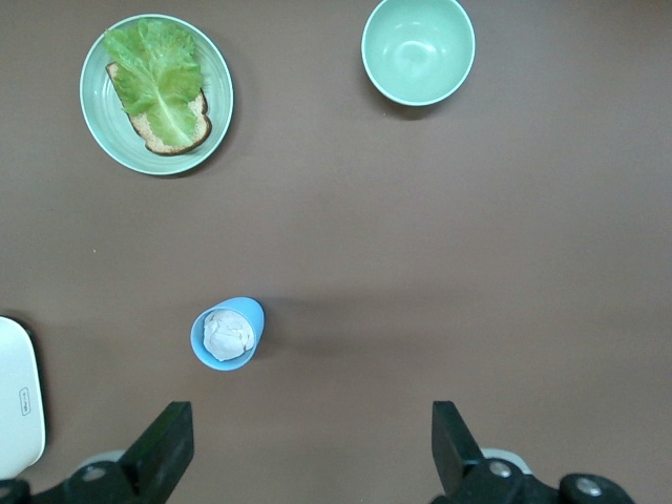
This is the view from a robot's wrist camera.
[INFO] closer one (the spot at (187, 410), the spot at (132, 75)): spot at (187, 410)
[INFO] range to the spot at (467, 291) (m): 0.575
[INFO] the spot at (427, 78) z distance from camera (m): 0.525
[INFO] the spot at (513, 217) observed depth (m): 0.559
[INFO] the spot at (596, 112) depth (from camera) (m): 0.538
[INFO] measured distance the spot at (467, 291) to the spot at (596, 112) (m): 0.293
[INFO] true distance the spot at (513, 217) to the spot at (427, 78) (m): 0.221
